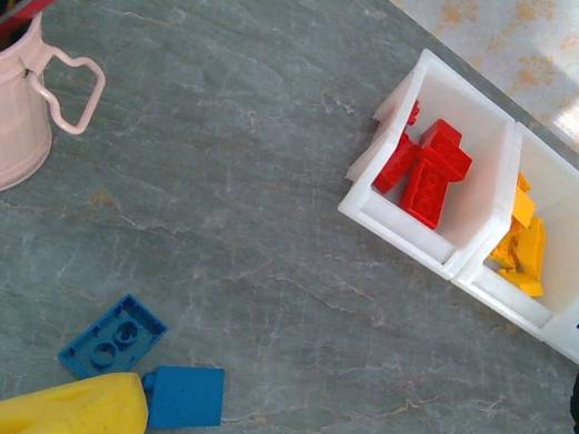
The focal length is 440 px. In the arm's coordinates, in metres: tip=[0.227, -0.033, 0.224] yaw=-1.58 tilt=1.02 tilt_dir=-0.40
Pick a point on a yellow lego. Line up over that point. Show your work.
Yellow lego: at (531, 241)
Going straight down, the gripper lands at: (181, 424)
Offset right in the image ≈ 0.314 m
Offset up in the image ≈ 0.176 m
Image right, in the arm's axes = (cos(yaw), sin(yaw)) = (cos(-1.58), sin(-1.58)) = (-0.009, -1.000)
Image up, in the arm's axes = (-sin(yaw), cos(yaw)) = (1.000, -0.009)
Move = offset right × image right + offset up × image up = 0.314 × (-0.009, -1.000) + 0.176 × (1.000, -0.009) = (0.173, -0.316) m
New position = tip + move = (0.227, -0.033) + (0.173, -0.316) = (0.400, -0.349) m
Length of the move = √(0.173² + (-0.316)²) = 0.360 m
Lined up to begin with (within 0.02 m)? 0.360 ≥ 0.02, so no
